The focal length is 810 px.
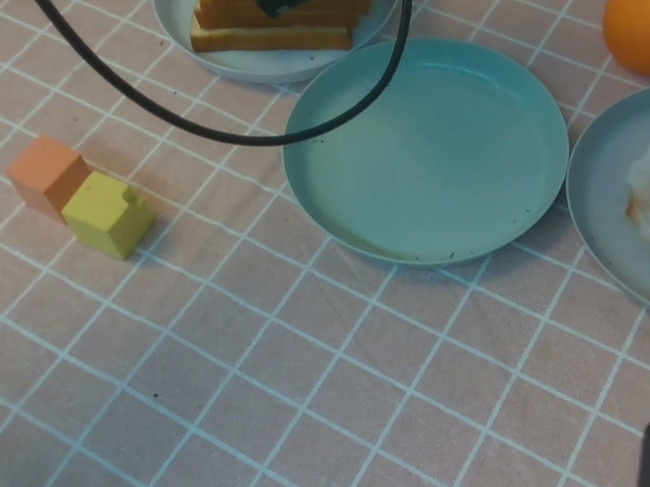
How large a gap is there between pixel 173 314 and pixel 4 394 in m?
0.105

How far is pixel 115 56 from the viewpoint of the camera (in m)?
0.629

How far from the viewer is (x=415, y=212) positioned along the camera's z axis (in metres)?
0.525

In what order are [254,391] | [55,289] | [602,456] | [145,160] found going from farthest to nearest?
[145,160]
[55,289]
[254,391]
[602,456]

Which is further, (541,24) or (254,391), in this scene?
(541,24)

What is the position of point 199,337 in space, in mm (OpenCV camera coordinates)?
(-75, 57, 492)

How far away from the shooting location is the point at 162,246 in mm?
531

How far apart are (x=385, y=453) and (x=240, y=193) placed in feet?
0.669

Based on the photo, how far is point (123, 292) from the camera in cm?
51.5

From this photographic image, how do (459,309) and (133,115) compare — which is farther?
(133,115)

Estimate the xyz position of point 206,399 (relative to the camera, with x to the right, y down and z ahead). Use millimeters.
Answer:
(-68, 90, 470)

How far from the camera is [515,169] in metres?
0.536

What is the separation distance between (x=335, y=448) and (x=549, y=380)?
0.420 ft

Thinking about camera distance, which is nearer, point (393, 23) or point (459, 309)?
point (459, 309)

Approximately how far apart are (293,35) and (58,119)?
0.177 metres

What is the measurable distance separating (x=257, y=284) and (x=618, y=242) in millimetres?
226

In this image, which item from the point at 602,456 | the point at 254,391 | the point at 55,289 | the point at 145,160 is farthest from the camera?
the point at 145,160

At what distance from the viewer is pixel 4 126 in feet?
1.964

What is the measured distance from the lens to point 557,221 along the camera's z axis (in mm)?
514

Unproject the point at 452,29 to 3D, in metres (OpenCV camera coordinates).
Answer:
(0.095, -0.160, 0.614)

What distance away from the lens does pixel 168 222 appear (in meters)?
0.541

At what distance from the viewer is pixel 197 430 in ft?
1.511

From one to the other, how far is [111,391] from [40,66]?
27.8 centimetres
